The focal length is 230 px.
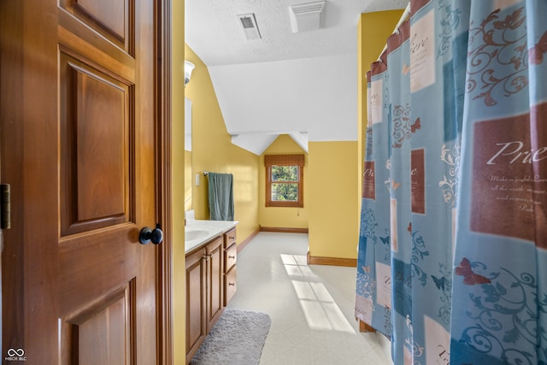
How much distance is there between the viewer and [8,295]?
0.47 m

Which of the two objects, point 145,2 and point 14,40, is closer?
point 14,40

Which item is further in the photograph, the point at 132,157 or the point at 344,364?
the point at 344,364

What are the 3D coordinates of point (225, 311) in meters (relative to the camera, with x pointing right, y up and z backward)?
(-0.42, -1.14, -2.01)

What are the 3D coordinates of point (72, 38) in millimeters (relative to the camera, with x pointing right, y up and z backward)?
(-530, 381, -601)

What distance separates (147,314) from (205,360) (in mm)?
877

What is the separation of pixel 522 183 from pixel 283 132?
304 centimetres

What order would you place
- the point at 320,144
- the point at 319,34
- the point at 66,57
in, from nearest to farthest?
the point at 66,57, the point at 319,34, the point at 320,144

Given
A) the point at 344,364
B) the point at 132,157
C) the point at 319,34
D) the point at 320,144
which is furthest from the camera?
the point at 320,144

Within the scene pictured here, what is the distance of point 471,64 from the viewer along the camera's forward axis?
605 millimetres

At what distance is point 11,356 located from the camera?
478 millimetres

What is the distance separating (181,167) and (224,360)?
1.26 metres

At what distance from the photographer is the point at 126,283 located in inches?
30.5

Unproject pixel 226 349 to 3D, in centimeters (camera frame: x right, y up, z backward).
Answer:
(-32, -114, -156)

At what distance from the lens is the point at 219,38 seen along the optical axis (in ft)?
6.82

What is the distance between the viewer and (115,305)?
0.73 metres

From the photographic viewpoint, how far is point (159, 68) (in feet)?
3.09

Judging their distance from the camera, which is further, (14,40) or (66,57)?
(66,57)

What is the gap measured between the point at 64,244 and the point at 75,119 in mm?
332

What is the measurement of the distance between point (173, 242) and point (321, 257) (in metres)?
2.53

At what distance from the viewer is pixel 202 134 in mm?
2625

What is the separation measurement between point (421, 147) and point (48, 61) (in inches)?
46.8

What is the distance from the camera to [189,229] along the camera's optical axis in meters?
1.90
